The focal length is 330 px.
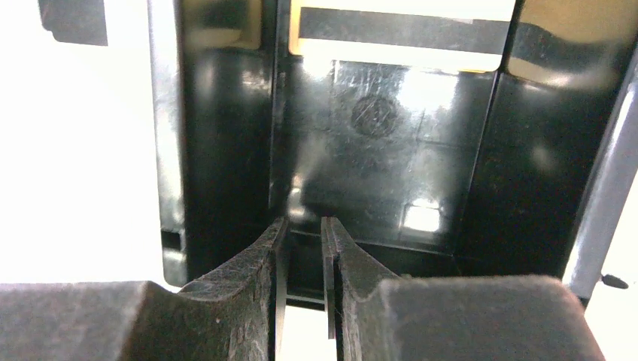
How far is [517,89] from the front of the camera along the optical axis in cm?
12.7

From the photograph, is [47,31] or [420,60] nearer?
[420,60]

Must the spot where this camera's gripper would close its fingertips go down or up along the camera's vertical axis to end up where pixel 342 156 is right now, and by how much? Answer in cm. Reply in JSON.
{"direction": "up", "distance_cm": 3.2}

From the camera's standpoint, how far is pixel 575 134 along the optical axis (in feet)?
0.30

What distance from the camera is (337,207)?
17.2cm

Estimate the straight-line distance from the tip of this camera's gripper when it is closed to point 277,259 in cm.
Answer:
4.9

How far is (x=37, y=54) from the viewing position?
168mm

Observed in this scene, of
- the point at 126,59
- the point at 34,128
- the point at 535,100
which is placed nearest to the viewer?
the point at 535,100

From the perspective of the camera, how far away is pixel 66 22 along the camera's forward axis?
0.16 meters

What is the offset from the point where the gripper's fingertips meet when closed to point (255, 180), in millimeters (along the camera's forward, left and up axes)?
(9, 25, 20)

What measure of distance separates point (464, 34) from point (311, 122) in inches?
3.02

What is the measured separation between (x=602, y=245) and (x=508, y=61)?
8.3 centimetres

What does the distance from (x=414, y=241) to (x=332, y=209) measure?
0.152 feet

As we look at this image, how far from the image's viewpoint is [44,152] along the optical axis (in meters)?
0.19

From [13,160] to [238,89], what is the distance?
0.546 ft

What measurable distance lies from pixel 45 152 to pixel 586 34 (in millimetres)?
257

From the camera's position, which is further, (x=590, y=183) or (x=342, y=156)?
(x=342, y=156)

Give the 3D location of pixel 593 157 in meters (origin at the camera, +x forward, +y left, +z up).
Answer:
(0.084, -0.071, 0.007)

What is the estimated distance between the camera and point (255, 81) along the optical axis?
142 millimetres

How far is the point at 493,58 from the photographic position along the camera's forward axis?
0.452ft

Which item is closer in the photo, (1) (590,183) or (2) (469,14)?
(1) (590,183)

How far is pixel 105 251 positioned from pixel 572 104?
0.25 m

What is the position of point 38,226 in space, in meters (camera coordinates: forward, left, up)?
(0.208, 0.183, -0.028)

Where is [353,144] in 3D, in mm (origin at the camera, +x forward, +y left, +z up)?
(161, -16, 19)

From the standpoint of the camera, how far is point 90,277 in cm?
21.4

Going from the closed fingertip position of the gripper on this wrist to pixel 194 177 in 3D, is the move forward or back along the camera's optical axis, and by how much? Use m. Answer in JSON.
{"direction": "back", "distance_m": 0.042}

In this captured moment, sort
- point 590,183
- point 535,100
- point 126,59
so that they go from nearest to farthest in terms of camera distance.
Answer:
point 590,183
point 535,100
point 126,59
